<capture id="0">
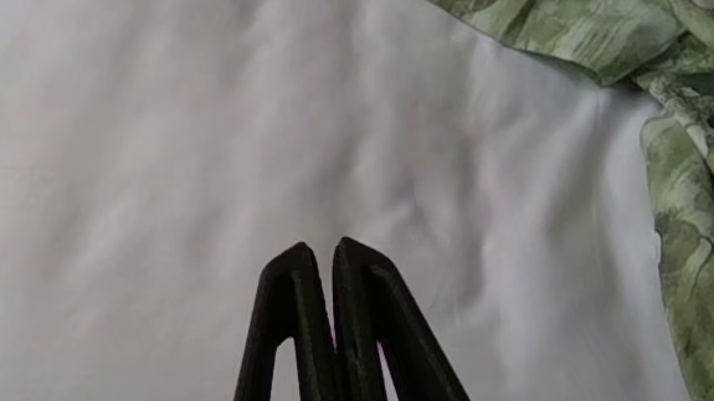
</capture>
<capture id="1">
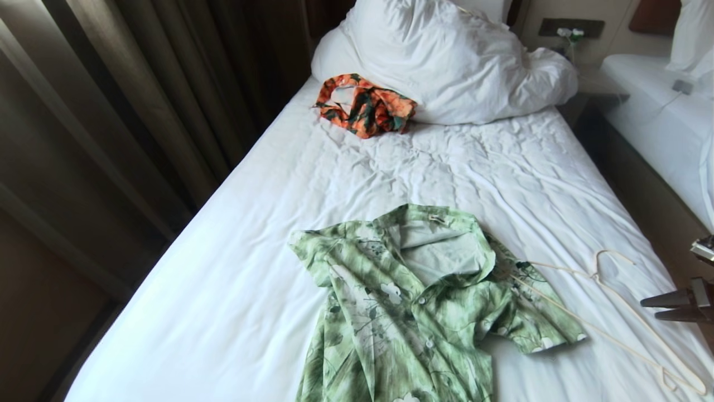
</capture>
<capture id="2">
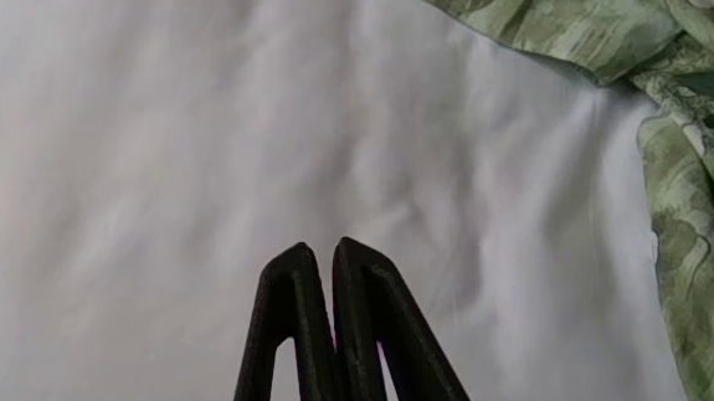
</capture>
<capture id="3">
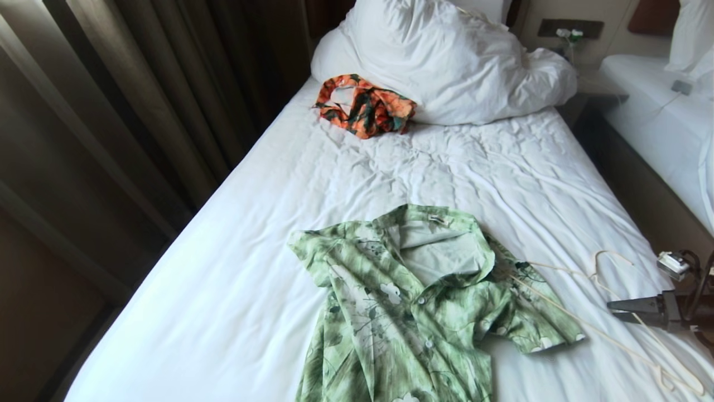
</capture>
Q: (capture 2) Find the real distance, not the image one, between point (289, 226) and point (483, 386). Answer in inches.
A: Straight line: 4.8 inches.
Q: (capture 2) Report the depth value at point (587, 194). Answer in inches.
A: Approximately 17.3 inches.
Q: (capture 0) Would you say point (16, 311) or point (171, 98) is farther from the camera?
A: Point (171, 98), I'd say.
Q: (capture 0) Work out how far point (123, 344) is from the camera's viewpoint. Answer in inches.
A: It's about 13.3 inches away.
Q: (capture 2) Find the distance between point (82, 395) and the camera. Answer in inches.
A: Roughly 12.6 inches.
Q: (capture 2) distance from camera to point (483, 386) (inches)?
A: I'd estimate 13.7 inches.
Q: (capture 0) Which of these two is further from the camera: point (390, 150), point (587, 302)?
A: Point (390, 150) is further away.
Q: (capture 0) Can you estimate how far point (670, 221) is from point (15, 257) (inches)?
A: Roughly 12.1 inches in a straight line.
